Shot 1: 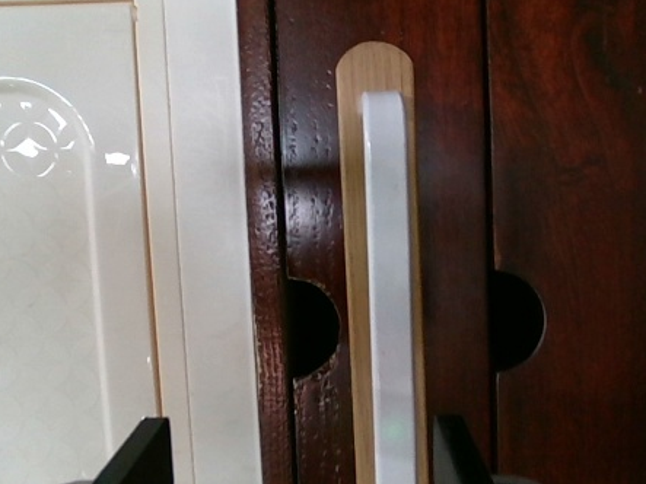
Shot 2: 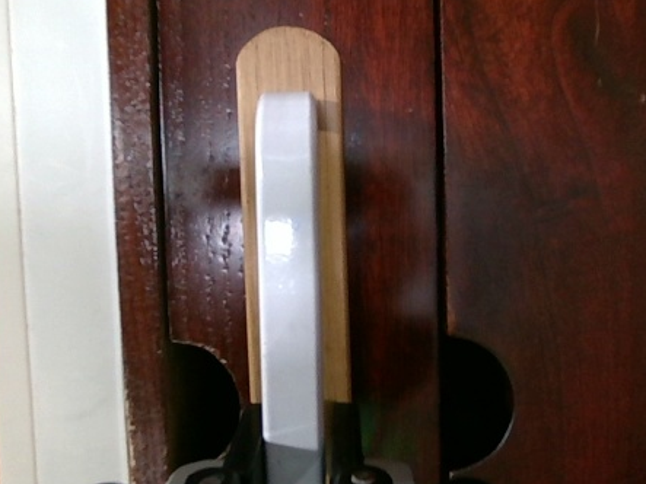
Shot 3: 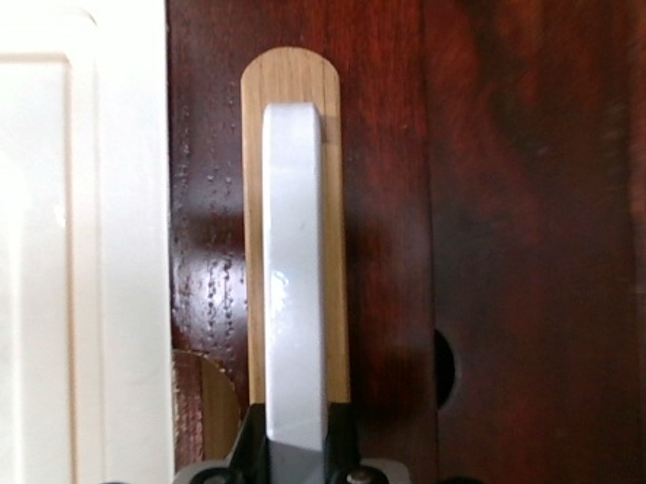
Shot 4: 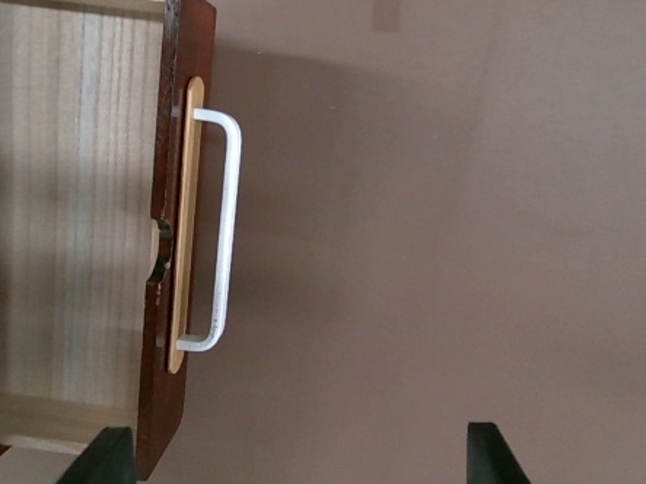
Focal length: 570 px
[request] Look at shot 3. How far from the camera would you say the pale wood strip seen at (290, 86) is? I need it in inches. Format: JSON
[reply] {"answer_in": 6.4}
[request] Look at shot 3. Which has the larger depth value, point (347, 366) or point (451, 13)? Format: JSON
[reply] {"answer": "point (451, 13)"}
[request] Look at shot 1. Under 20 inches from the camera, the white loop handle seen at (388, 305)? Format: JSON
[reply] {"answer": true}
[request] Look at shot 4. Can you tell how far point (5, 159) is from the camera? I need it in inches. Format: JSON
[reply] {"answer_in": 14.9}
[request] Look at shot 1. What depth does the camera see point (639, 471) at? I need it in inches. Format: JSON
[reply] {"answer_in": 9.0}
